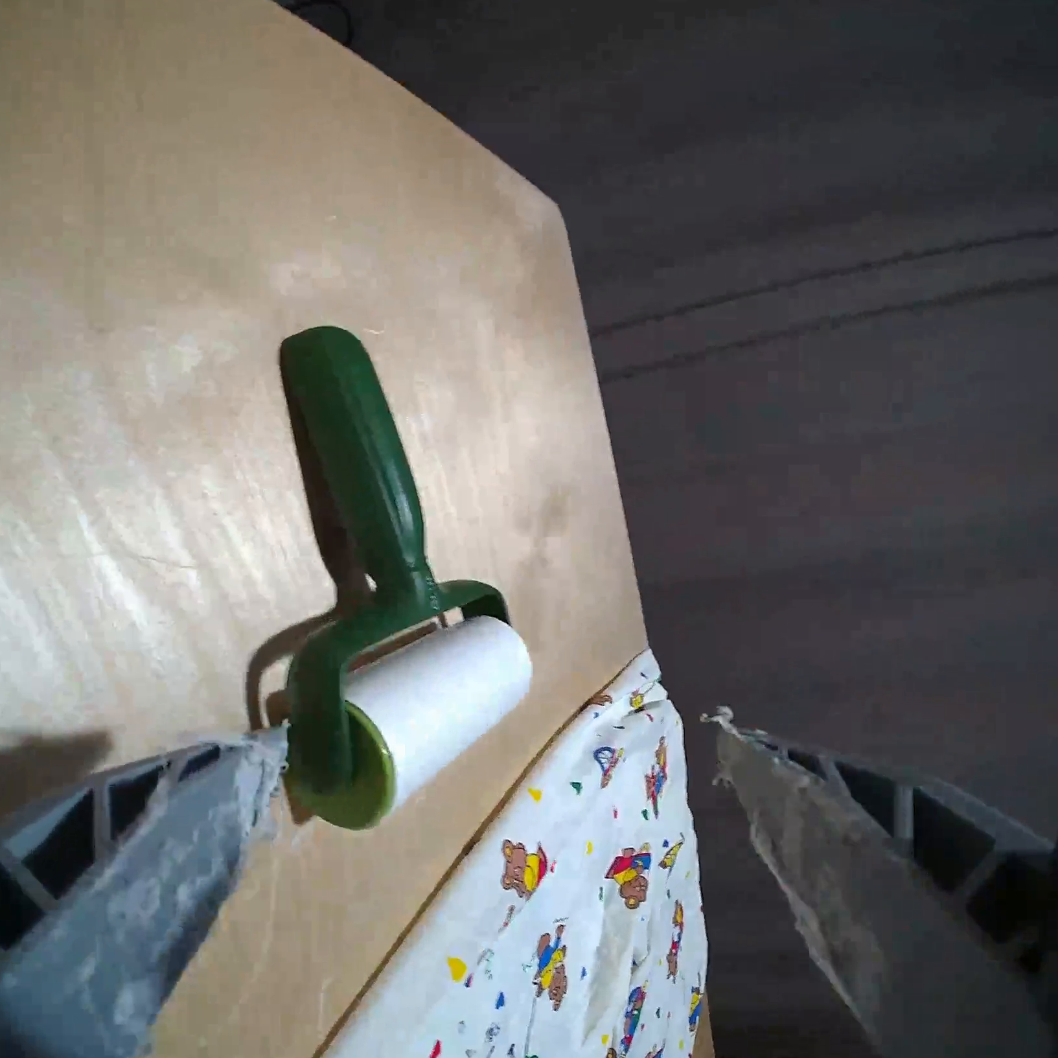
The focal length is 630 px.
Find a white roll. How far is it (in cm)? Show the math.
Pixel: (434, 695)
Endpoints: (416, 641), (468, 745)
Span in pixels = sqrt((468 - 416)**2 + (745 - 641)**2) = 116 px
Physical span ~ 4.0 cm
Depth = focal length * physical span / span in pixels = 630 * 4.0 / 116 = 21.7 cm
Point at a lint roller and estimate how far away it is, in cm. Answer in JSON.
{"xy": [370, 735], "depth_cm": 17.4}
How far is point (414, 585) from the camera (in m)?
0.215
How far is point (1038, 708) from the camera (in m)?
1.013
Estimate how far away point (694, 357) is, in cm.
110.3
